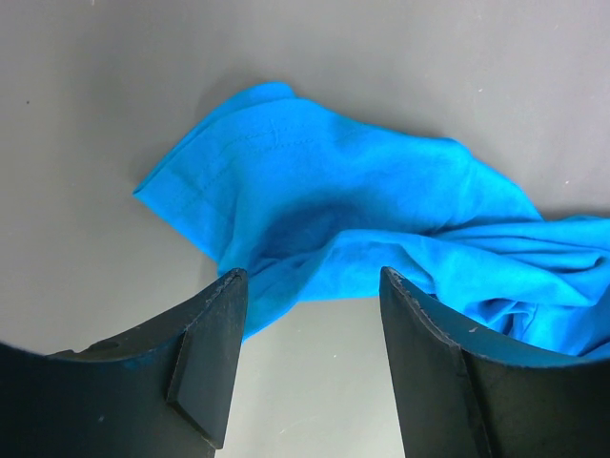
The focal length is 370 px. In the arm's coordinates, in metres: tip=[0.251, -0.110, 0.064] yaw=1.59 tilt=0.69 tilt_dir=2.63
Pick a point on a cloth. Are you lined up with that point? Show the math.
Cloth: at (310, 197)
Spot straight below the gripper: (281, 245)
Error right in the image ≈ 0.010 m
Error up in the image ≈ 0.026 m
Image right, in the arm's axes = (cos(yaw), sin(yaw)) = (cos(1.59), sin(1.59)) = (-0.019, 1.000)
Image up, in the arm's axes = (-sin(yaw), cos(yaw)) = (-1.000, -0.019)
Move = error right × image right + error up × image up = 0.010 × (-0.019, 1.000) + 0.026 × (-1.000, -0.019) = (-0.026, 0.010) m
Target = tip + move = (0.251, -0.110) + (-0.026, 0.010) = (0.225, -0.100) m
Length of the move = √((-0.026)² + 0.010²) = 0.028 m
Lined up (within 0.02 m)? 0.028 ≥ 0.02, so no
